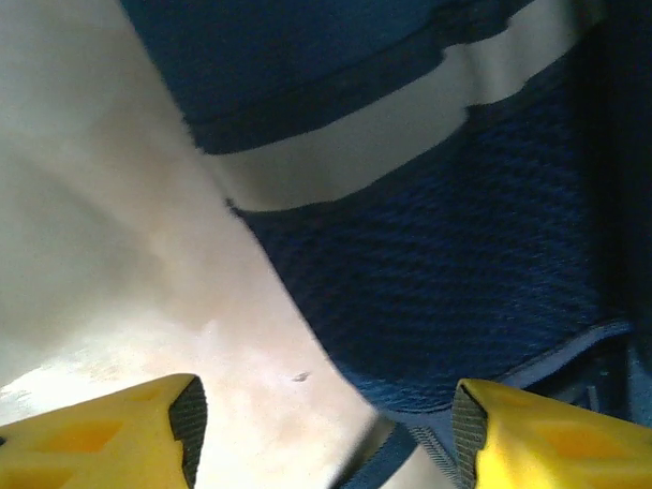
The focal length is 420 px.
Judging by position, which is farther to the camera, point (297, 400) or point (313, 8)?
point (297, 400)

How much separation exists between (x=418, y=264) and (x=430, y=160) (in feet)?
0.073

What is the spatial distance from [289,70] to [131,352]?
3.44 inches

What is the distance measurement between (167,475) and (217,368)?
2.28 inches

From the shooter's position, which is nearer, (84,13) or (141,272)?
(84,13)

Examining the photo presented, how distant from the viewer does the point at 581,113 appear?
0.292 ft

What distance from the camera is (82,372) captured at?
108 millimetres

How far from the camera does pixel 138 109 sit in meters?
0.101

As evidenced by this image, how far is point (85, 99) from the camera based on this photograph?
94 millimetres

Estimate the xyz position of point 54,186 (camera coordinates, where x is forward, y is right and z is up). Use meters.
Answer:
(0.094, -0.061, 0.013)

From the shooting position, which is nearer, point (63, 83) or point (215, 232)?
point (63, 83)

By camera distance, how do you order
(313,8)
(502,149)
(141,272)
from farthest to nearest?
(141,272) > (502,149) > (313,8)

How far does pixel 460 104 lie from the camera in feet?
0.266

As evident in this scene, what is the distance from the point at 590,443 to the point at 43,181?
11.9cm

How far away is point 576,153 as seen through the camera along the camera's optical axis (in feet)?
0.303

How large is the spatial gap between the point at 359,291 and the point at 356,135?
33mm

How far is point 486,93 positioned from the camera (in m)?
0.082

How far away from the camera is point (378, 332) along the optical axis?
0.317ft

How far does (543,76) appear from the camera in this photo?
0.276ft

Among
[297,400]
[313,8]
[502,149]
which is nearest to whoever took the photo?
[313,8]

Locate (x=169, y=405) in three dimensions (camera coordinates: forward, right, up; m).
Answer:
(0.076, -0.028, -0.029)

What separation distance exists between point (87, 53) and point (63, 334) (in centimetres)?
6.7

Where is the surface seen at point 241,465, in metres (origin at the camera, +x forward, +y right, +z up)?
(0.150, -0.030, -0.079)
